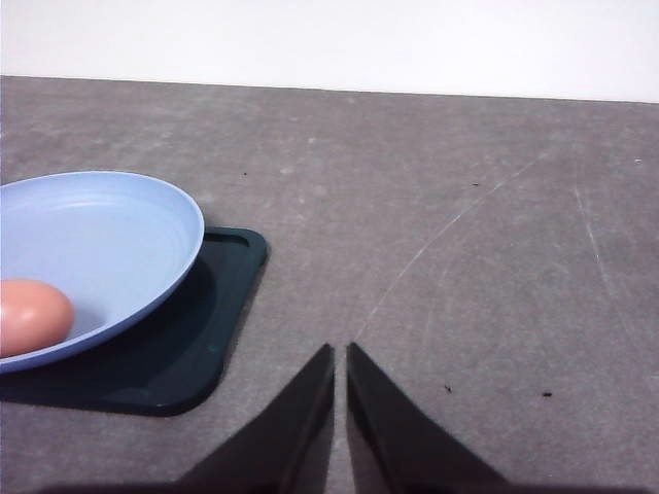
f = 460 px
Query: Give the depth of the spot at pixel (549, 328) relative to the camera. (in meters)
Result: 0.296 m
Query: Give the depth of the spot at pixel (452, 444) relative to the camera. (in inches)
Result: 3.0 in
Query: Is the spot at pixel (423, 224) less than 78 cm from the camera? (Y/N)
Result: Y
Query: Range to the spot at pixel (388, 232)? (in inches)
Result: 15.1 in
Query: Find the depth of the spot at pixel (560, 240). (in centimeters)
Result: 38.0 cm
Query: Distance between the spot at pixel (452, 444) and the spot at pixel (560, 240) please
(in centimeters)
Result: 34.7 cm
